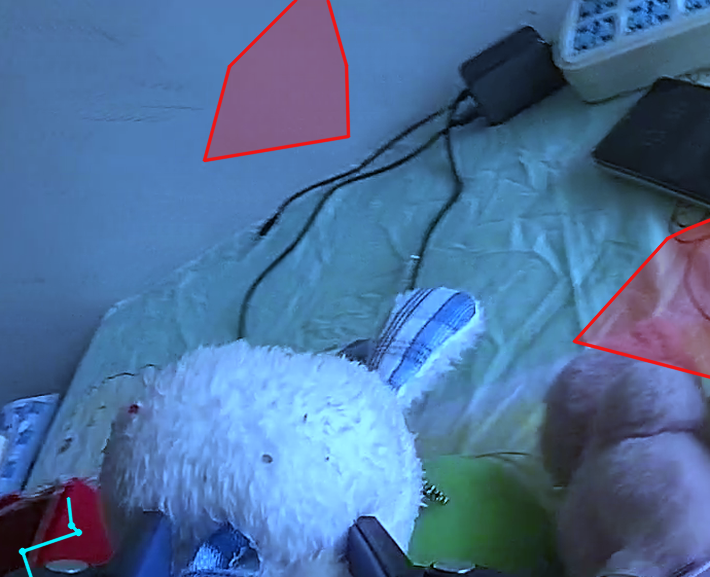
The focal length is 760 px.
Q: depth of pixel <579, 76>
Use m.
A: Approximately 0.453 m
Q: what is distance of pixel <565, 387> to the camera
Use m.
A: Approximately 0.254 m
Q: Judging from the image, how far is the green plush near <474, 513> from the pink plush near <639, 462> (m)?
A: Approximately 0.073 m
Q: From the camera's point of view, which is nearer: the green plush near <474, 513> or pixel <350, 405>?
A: Pixel <350, 405>
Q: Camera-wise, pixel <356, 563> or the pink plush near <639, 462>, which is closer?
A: Pixel <356, 563>
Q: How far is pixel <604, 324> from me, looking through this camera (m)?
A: Approximately 0.346 m
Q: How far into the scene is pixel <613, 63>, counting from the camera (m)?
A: Approximately 0.433 m
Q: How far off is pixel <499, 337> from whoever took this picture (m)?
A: Approximately 0.388 m
